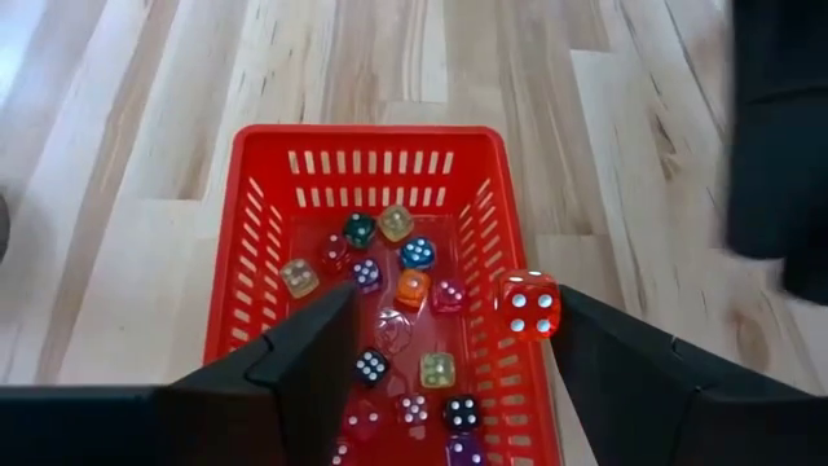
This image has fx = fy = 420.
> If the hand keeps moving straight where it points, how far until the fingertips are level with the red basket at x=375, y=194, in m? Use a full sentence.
The remaining forward travel before the fingers are even with the red basket at x=375, y=194 is 0.109 m.
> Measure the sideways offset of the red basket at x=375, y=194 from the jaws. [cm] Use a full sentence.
The lateral move that lines the hand up with the red basket at x=375, y=194 is 3.1 cm to the left.
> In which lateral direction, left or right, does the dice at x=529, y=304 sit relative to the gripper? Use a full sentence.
To bring the tool in line with the dice at x=529, y=304, nudge it right.
